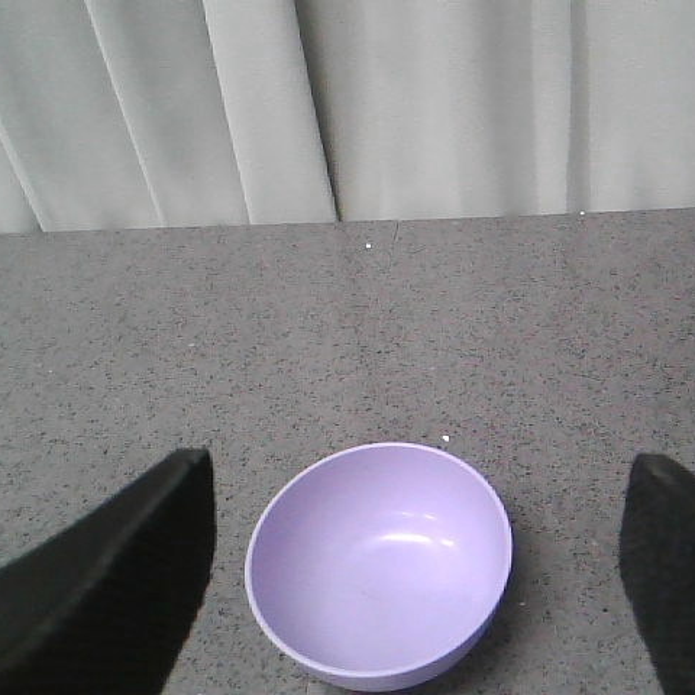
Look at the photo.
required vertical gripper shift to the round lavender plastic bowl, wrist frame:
down by 0.199 m
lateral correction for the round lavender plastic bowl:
left
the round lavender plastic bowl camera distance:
0.406 m
